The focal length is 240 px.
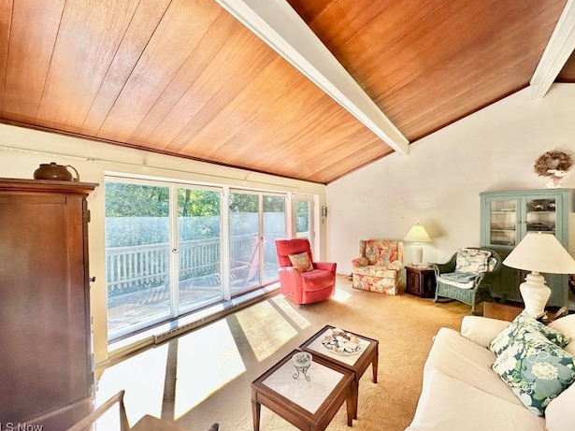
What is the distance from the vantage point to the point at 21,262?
3.06ft

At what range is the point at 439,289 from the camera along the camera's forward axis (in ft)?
12.2

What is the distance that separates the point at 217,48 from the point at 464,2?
73.7 inches

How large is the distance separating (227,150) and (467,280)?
3.73 meters

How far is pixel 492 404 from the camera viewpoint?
1.22 m

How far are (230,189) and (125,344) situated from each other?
227cm

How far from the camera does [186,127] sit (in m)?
2.36

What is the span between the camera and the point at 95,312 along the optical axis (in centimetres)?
216

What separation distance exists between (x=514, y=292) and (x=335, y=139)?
3462 millimetres

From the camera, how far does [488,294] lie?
3.66m

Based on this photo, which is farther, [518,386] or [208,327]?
[208,327]

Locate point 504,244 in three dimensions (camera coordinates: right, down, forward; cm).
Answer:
(327, 44, 364)

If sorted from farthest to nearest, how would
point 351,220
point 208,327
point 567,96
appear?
point 351,220
point 567,96
point 208,327

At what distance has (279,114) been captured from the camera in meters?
2.56

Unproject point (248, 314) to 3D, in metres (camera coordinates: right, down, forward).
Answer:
(-0.55, 1.38, 3.30)

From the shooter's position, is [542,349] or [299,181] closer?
[542,349]

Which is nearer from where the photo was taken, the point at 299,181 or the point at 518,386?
the point at 518,386

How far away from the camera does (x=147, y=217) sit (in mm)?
2774

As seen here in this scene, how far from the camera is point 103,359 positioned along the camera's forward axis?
219cm

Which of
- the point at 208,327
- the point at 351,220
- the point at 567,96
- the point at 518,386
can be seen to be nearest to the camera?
the point at 518,386

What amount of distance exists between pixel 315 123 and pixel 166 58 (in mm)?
1830

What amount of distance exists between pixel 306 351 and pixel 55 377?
55.8 inches

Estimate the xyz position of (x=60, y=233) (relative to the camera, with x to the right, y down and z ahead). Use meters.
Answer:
(-1.00, 0.08, 1.02)
